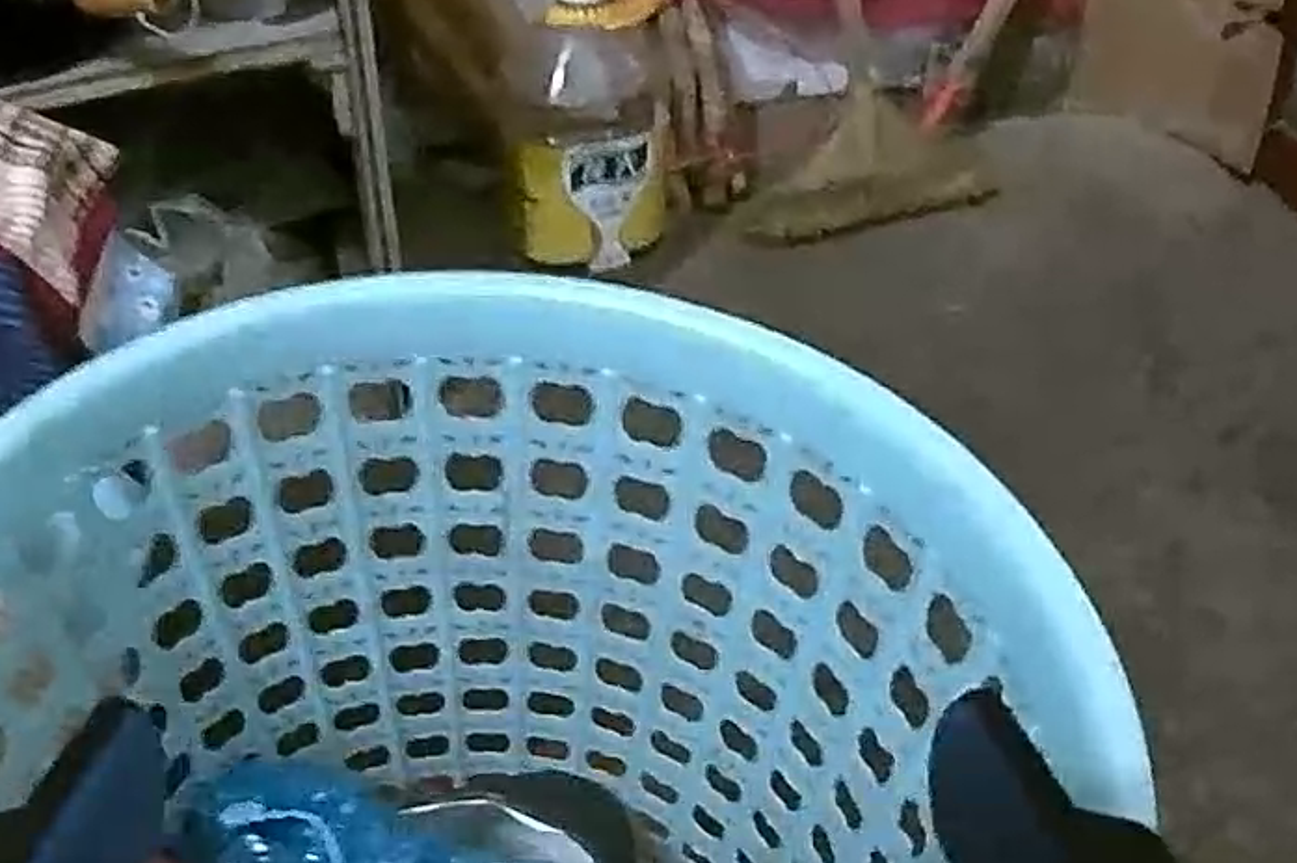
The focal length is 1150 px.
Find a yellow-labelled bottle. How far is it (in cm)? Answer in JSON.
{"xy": [592, 194], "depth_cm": 106.9}
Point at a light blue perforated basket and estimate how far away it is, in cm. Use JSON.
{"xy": [397, 521], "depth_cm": 31.2}
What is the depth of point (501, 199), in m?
1.171
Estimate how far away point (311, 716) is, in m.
0.340
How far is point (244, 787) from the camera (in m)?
0.293
